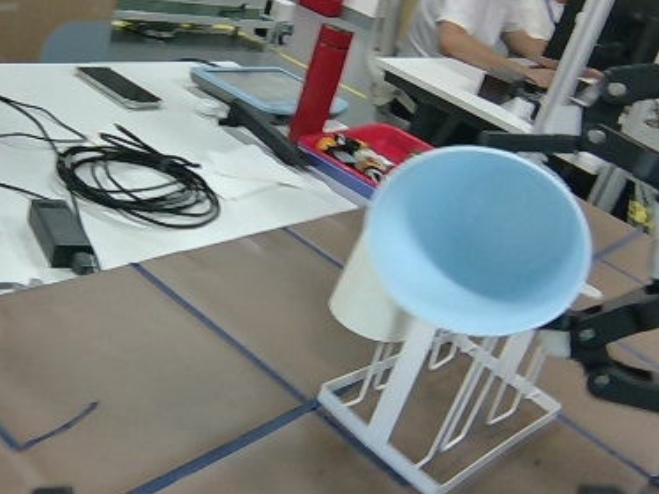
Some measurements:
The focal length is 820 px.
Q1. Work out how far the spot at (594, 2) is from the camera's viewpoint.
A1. Maybe 137.0 cm.

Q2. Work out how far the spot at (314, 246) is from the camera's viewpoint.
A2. Maybe 97.5 cm.

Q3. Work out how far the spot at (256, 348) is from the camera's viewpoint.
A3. Maybe 75.5 cm.

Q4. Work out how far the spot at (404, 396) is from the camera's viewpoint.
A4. Maybe 66.4 cm.

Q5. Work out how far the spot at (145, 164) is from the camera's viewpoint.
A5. Maybe 118.3 cm.

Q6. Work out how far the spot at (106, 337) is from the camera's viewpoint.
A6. Maybe 69.1 cm.

